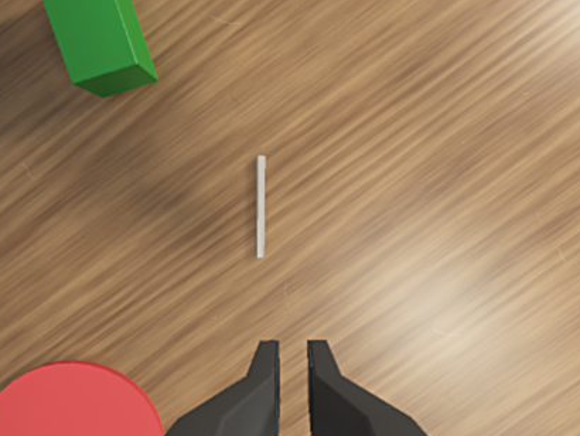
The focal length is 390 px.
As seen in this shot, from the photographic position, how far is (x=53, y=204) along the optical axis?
0.21 m

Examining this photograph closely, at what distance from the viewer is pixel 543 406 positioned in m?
0.23

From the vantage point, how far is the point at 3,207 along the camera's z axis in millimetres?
206

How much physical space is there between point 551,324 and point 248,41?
0.752 ft

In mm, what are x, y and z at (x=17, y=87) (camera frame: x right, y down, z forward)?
(-140, -67, 200)

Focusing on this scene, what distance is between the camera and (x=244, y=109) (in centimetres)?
20.6

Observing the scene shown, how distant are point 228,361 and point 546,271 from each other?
0.18m

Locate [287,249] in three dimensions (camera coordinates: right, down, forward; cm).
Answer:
(-0.1, 1.7, 21.6)

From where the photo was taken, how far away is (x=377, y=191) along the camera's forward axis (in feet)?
0.70

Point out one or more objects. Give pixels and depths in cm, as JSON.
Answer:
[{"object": "coaster", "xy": [68, 428], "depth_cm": 21.7}, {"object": "block", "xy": [94, 21], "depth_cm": 16.7}]

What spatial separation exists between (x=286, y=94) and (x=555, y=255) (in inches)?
6.83

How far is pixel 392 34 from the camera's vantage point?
20.6 cm

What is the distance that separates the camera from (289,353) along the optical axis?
22.2 centimetres

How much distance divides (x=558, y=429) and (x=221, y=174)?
24.4cm

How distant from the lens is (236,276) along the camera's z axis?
0.22 meters
